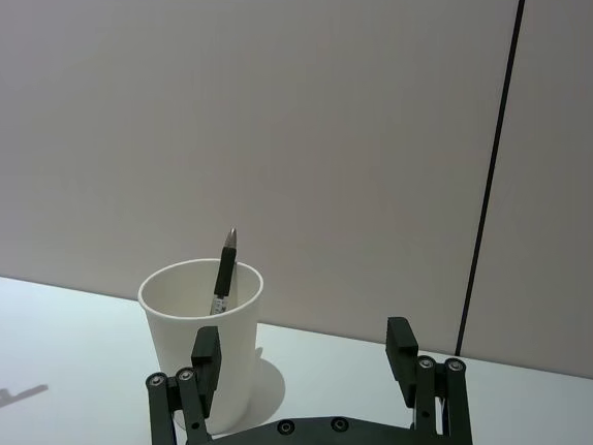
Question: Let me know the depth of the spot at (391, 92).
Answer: 0.336 m

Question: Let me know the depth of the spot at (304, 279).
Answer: 0.420 m

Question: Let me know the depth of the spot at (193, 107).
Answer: 0.387 m

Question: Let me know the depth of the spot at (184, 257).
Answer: 0.451 m

